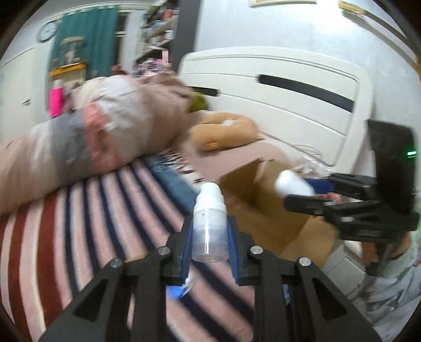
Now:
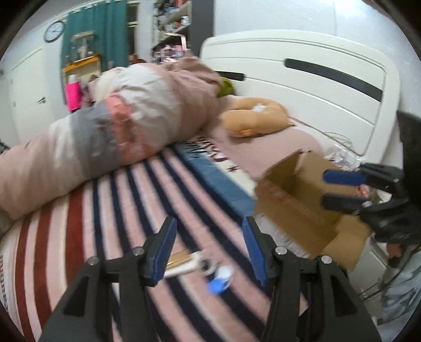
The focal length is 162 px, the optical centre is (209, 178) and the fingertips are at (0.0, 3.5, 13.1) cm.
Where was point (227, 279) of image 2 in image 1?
[186, 284]
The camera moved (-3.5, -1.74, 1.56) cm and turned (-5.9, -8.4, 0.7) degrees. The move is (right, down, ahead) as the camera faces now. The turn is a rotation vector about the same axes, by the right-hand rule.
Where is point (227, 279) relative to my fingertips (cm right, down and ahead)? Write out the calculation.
In image 1: (186, 284)
Lens distortion: too large to triangulate
Depth by eye ~ 25.6 cm
Right of the camera ~ 3.2 cm
Down from the camera ~ 18.7 cm
From the fingertips = (right, down, depth) - fingertips = (3.2, 18.7, 25.6) - (0.0, 3.5, 13.1) = (3.2, 15.2, 12.5) cm
Between the fingers? no
